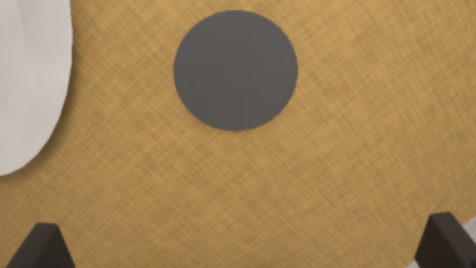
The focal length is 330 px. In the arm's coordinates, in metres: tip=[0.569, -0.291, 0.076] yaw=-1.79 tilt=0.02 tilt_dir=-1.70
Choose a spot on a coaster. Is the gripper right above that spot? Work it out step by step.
Coaster: pixel (236, 71)
Where the gripper would land: (235, 82)
Offset right in the image ≈ 0.001 m
Offset up in the image ≈ 0.008 m
Image right, in the arm's axes = (cos(yaw), sin(yaw)) = (cos(-1.79), sin(-1.79)) = (-0.217, -0.976)
Image up, in the arm's axes = (-sin(yaw), cos(yaw)) = (0.976, -0.217)
Move = offset right × image right + offset up × image up = 0.001 × (-0.217, -0.976) + 0.008 × (0.976, -0.217) = (0.008, -0.003) m
Goal = tip + move = (0.569, -0.291) + (0.008, -0.003) = (0.577, -0.294) m
Length of the move = √(0.008² + (-0.003)²) = 0.009 m
Lined up (within 0.02 m)? 0.009 < 0.02, so yes
